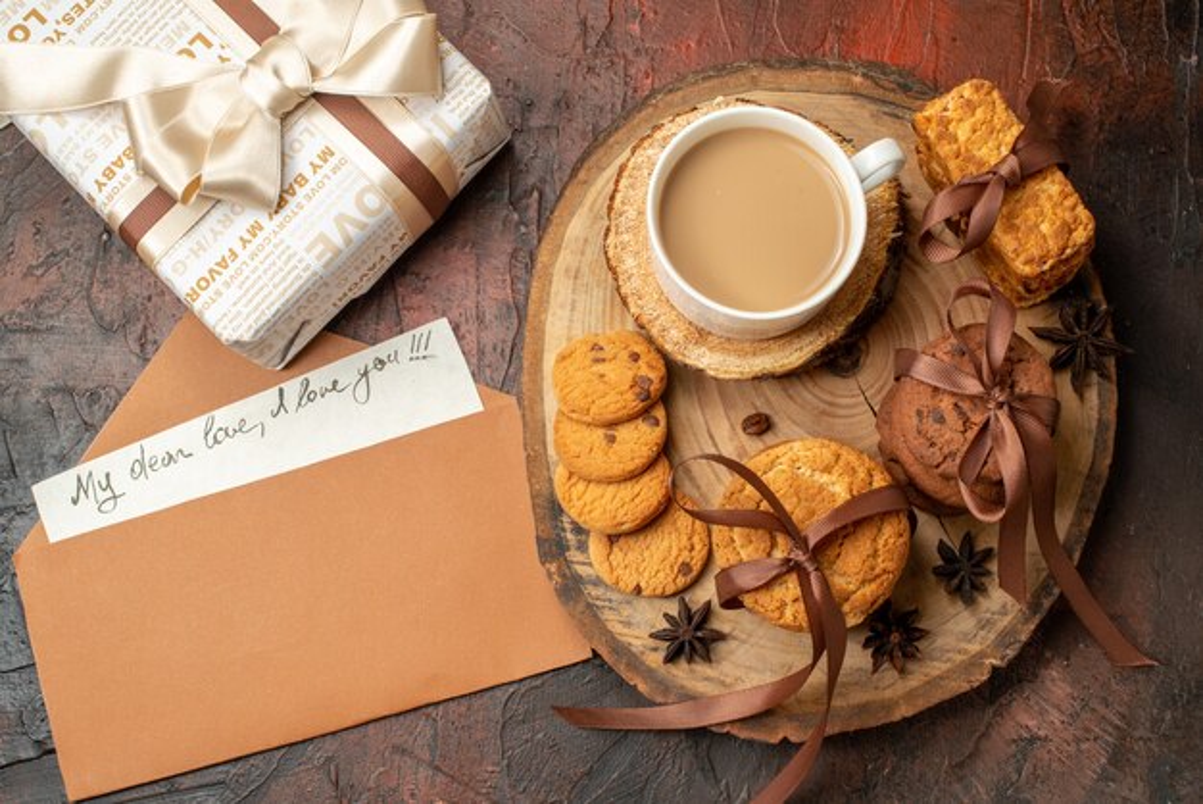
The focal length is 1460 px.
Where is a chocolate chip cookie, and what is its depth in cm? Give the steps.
Position in the image: (950, 422)
Endpoints: (902, 485), (1013, 337)
Apparent size = sqrt((1013 - 902)**2 + (485 - 337)**2) = 185 px
Real size ~ 7.6 cm
Depth = focal length * real size / apparent size = 1460 * 7.6 / 185 = 60.0 cm
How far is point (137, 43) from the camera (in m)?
0.647
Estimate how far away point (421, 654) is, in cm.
68.8
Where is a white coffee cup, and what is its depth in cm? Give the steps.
Position in the image: (850, 183)
Endpoints: (679, 308), (883, 139)
Apparent size = sqrt((883 - 679)**2 + (308 - 139)**2) = 265 px
Real size ~ 10.5 cm
Depth = focal length * real size / apparent size = 1460 * 10.5 / 265 = 57.8 cm
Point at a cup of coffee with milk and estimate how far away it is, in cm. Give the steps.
Position in the image: (760, 218)
Endpoints: (667, 295), (888, 139)
Apparent size = sqrt((888 - 667)**2 + (295 - 139)**2) = 271 px
Real size ~ 11.0 cm
Depth = focal length * real size / apparent size = 1460 * 11.0 / 271 = 59.3 cm
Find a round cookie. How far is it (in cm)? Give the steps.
Position in the image: (806, 502)
Endpoints: (760, 452), (875, 608)
Apparent size = sqrt((875 - 760)**2 + (608 - 452)**2) = 194 px
Real size ~ 8.1 cm
Depth = focal length * real size / apparent size = 1460 * 8.1 / 194 = 61.0 cm
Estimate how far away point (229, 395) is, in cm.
69.7
